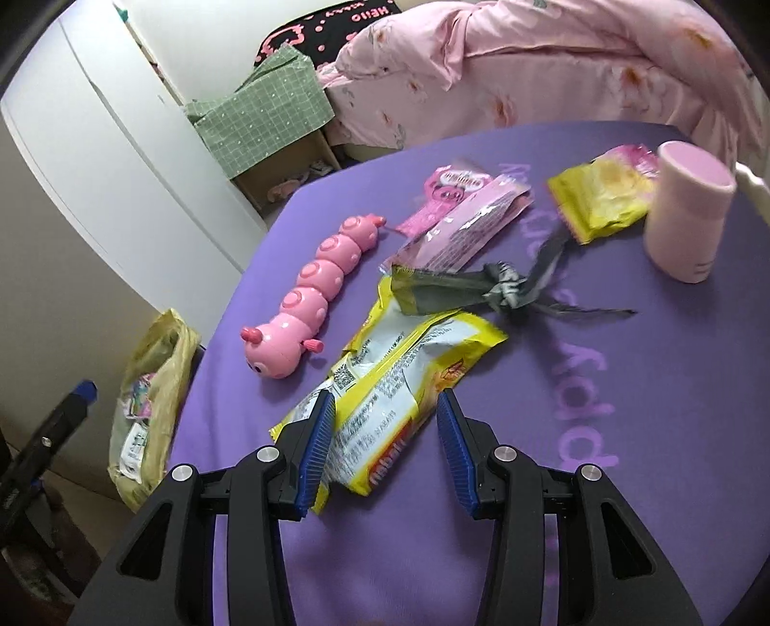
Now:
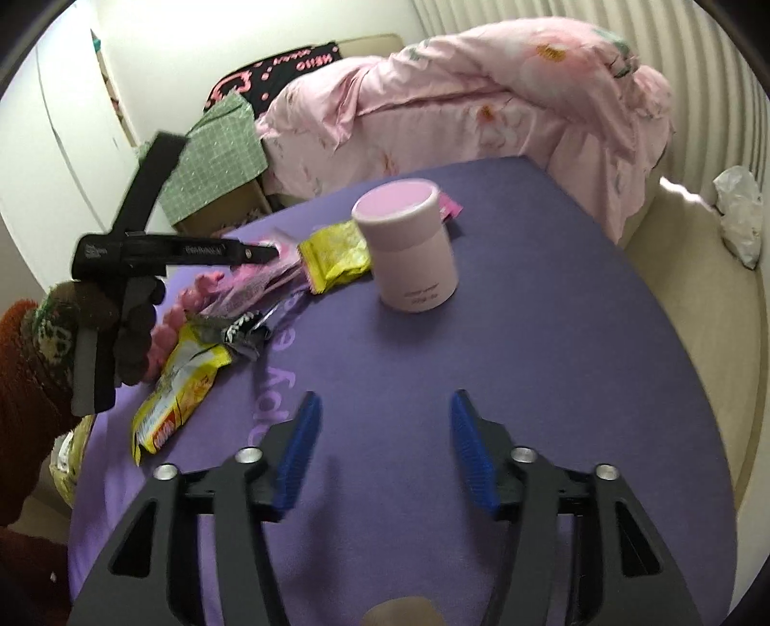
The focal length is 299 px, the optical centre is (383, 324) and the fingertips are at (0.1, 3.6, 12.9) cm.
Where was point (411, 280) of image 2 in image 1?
[706, 250]
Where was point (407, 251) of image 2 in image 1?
[712, 222]
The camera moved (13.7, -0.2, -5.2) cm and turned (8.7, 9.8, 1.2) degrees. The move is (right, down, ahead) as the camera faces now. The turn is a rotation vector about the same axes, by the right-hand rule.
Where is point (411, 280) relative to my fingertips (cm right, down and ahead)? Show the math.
In image 1: (706, 250)
Lens distortion: too large to triangulate
Depth by eye ≈ 16.5 cm
Right of the camera = (x - centre x) · depth / focal length = (411 - 383) · 16.5 / 299 = 1.5 cm
Down from the camera = (y - centre y) · depth / focal length = (280 - 324) · 16.5 / 299 = -2.4 cm
Offset = (right, down, depth) - fingertips = (1.5, -2.4, 16.5) - (0.1, 3.6, 12.9) = (1.4, -6.0, 3.6) cm
If I closed now, would that point be between the fingertips? no
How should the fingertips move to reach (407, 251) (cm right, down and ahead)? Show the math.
In image 1: (712, 222)
Lens distortion: too large to triangulate
Depth by eye ≈ 15.3 cm
Right of the camera = (x - centre x) · depth / focal length = (407 - 383) · 15.3 / 299 = 1.2 cm
Down from the camera = (y - centre y) · depth / focal length = (251 - 324) · 15.3 / 299 = -3.7 cm
Offset = (right, down, depth) - fingertips = (1.2, -3.7, 15.3) - (0.1, 3.6, 12.9) = (1.1, -7.3, 2.4) cm
If I closed now, would that point be between the fingertips? no
